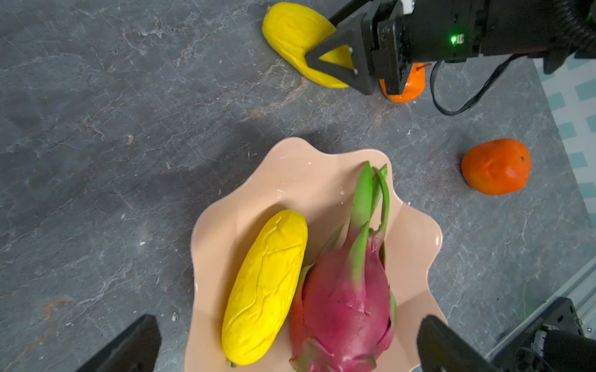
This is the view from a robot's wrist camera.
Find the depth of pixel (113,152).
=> 9.1 in
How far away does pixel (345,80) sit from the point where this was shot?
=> 11.0 in
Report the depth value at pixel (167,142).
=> 9.8 in
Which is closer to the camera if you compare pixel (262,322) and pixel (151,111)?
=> pixel (262,322)
